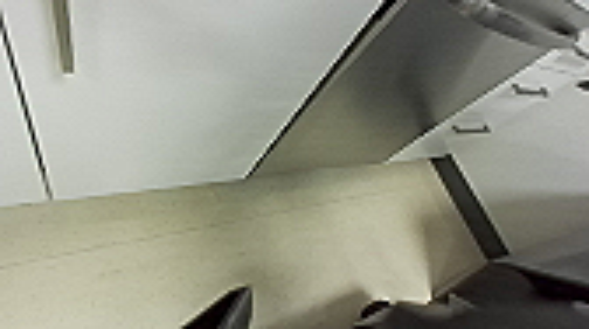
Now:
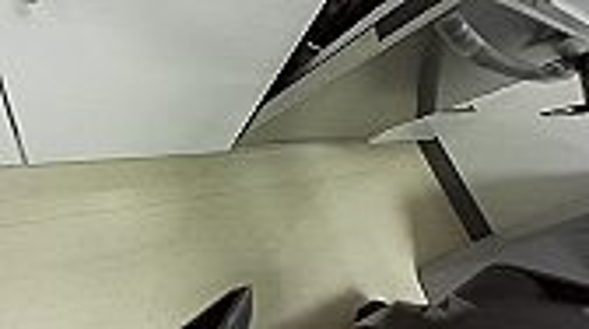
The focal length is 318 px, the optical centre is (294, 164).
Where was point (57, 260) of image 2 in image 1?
[81, 294]
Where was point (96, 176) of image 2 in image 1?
[116, 207]
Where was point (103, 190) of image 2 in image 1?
[123, 221]
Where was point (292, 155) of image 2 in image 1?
[306, 178]
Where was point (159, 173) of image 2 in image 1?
[177, 201]
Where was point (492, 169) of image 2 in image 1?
[507, 188]
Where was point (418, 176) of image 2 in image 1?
[432, 195]
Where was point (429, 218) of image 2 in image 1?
[443, 238]
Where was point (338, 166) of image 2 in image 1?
[351, 187]
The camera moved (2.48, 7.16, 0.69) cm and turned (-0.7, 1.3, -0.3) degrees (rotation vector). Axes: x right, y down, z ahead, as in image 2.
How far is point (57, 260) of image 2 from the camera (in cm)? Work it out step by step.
Match in image 1: (81, 294)
Lens distortion: small
Corrected for the turn = (81, 294) rotated by (0.7, -1.3, 0.3) degrees = (71, 290)
Disparity in y = 290 - 260 = 30 px
Pixels from centre = 290 - 164 = 126 px
Depth = (focal length * move down - pixels from centre * move ahead) / disparity = (318 * 7.16 - 126 * 0.69) / 30 = (2276.88 - 86.94) / 30 = 2189.94 / 30 = 73.0 cm
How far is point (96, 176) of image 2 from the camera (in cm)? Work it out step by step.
Match in image 1: (116, 207)
Lens distortion: small
Corrected for the turn = (116, 207) rotated by (0.7, -1.3, 0.3) degrees = (106, 203)
Disparity in y = 203 - 176 = 27 px
Pixels from centre = 203 - 164 = 39 px
Depth = (focal length * move down - pixels from centre * move ahead) / disparity = (318 * 7.16 - 39 * 0.69) / 27 = (2276.88 - 26.91) / 27 = 2249.97 / 27 = 83.3 cm
